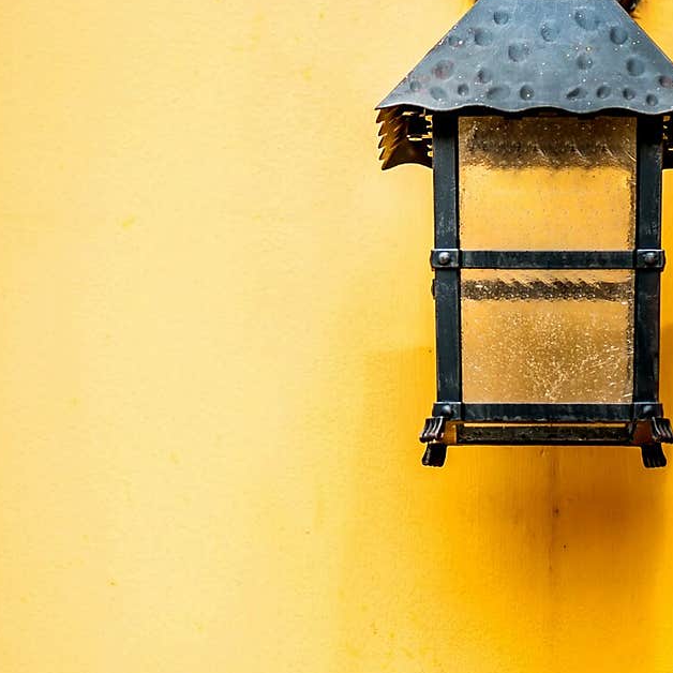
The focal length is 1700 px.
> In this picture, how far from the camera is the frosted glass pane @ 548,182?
Approximately 37.9 inches
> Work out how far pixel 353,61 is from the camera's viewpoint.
Approximately 44.9 inches
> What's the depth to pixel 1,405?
Approximately 45.5 inches
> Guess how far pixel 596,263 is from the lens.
Approximately 37.8 inches
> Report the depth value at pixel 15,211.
Approximately 45.5 inches
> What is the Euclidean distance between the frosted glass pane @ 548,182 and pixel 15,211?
Approximately 15.5 inches
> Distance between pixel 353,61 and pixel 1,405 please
Approximately 13.1 inches
